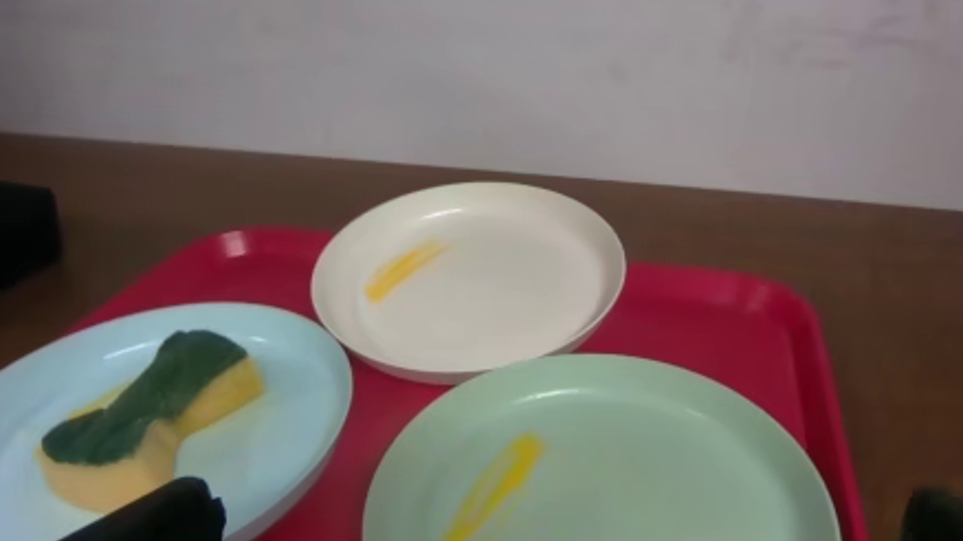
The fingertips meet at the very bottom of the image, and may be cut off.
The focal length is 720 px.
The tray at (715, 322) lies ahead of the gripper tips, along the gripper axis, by 30.6 centimetres.
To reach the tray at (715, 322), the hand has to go right.
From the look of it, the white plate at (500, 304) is 43.8 centimetres from the camera.
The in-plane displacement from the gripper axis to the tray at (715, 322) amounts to 9.6 centimetres to the right and 14.4 centimetres down.
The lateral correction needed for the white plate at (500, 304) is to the left.
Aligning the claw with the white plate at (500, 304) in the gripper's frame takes 3.5 centimetres to the left and 13.7 centimetres down.
